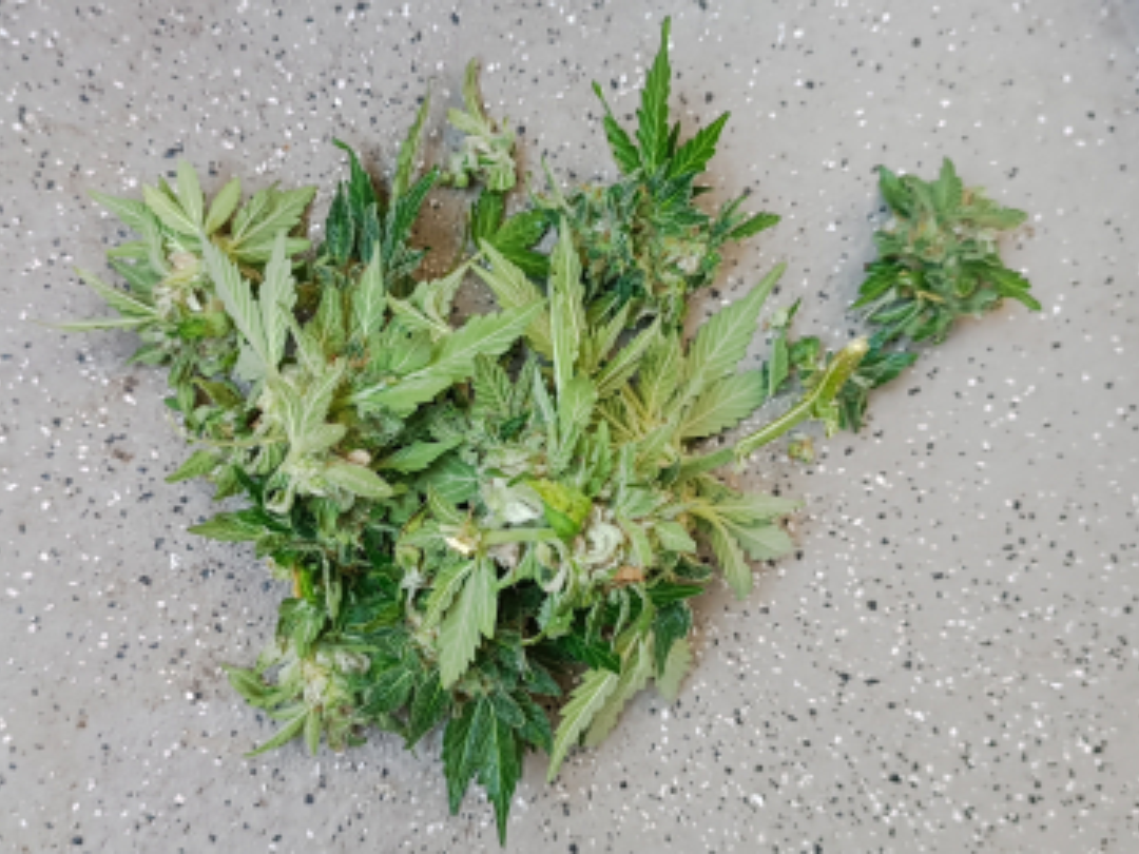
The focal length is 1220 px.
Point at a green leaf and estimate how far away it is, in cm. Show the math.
Position in the image: (450, 362)
Edge pixels: (378, 406), (539, 305)
Apparent size = sqrt((539 - 378)**2 + (406 - 305)**2) = 190 px
Actual size ~ 6.5 cm
Depth = focal length * actual size / apparent size = 1220 * 6.5 / 190 = 41.7 cm
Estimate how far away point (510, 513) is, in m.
0.413
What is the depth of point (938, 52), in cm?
45.6
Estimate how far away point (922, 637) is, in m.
0.482
